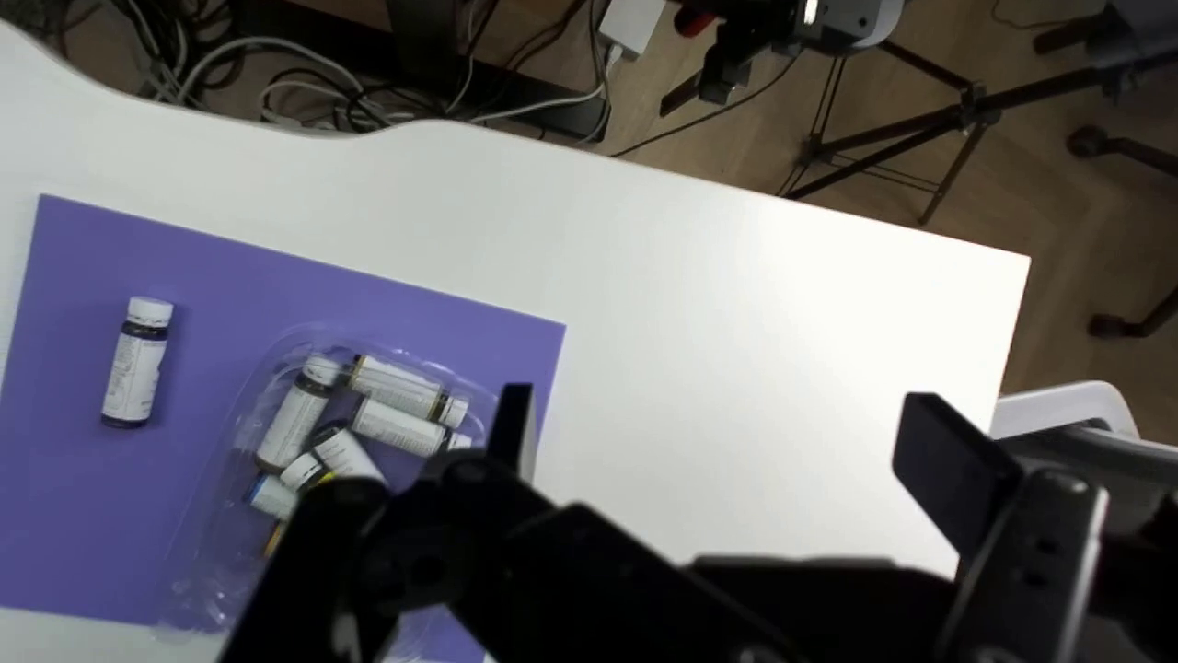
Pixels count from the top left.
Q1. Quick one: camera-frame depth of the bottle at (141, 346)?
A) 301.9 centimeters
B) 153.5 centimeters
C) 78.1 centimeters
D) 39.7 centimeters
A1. D

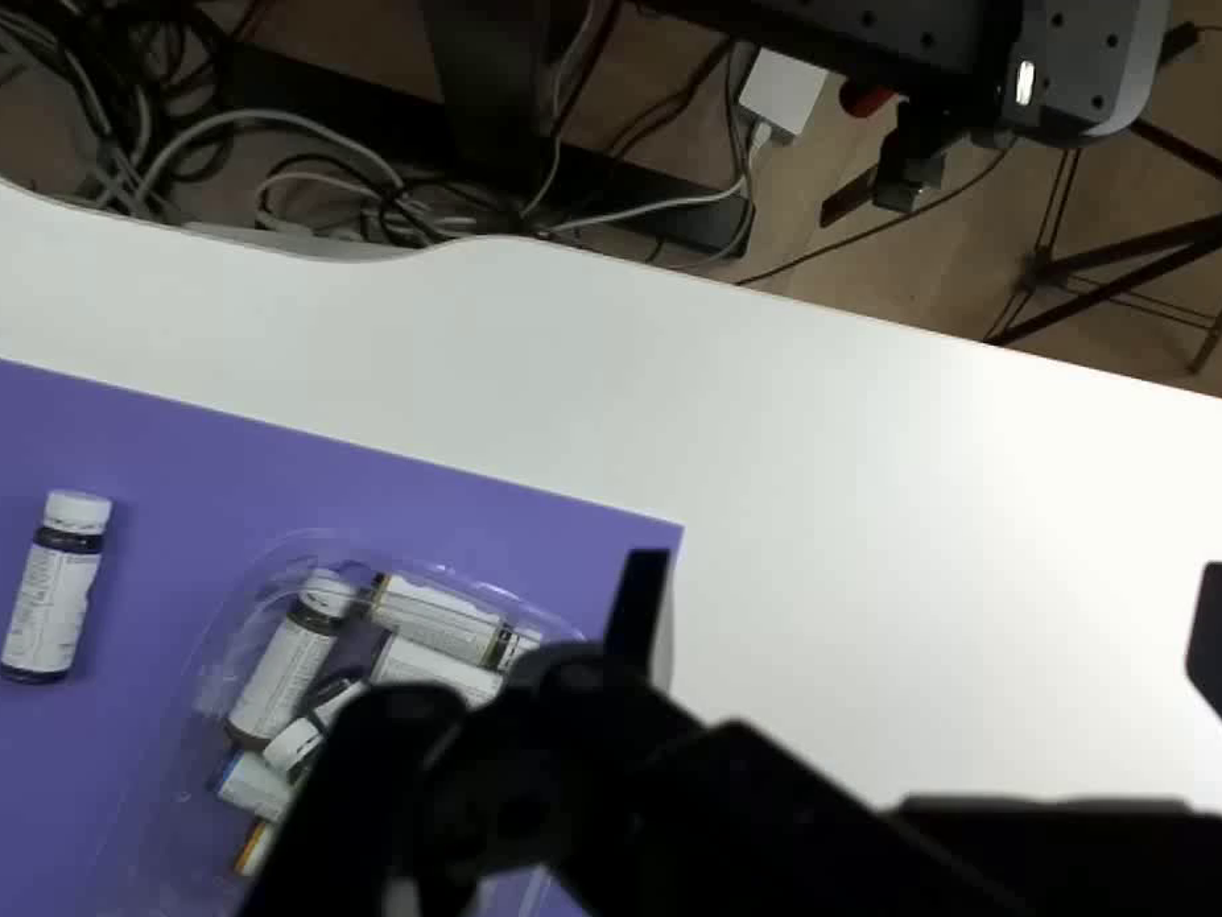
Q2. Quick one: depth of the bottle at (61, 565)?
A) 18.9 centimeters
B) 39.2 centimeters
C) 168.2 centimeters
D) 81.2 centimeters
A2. B

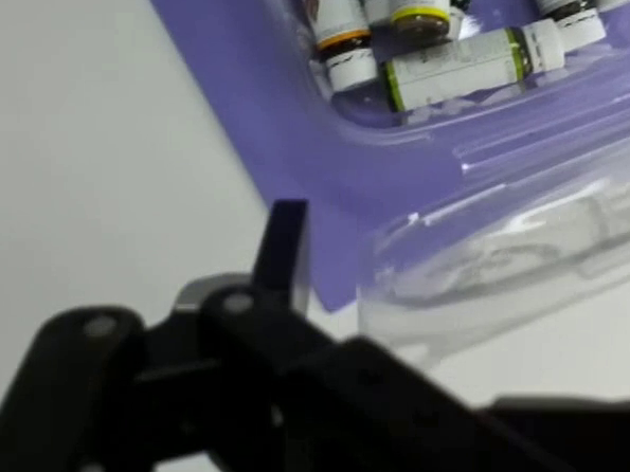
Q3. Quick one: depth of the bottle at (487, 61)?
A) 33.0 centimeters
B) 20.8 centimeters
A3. A

